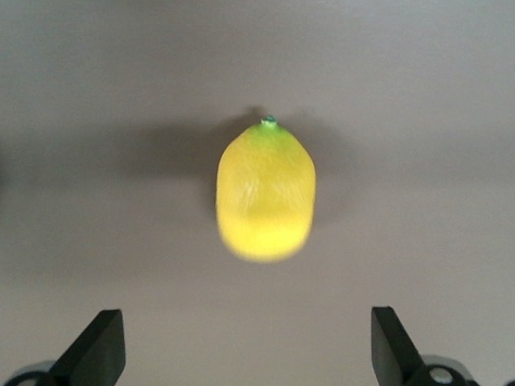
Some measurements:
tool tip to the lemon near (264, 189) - 8cm
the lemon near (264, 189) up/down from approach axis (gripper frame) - 4cm up
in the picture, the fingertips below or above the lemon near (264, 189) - below
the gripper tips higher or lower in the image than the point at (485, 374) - higher
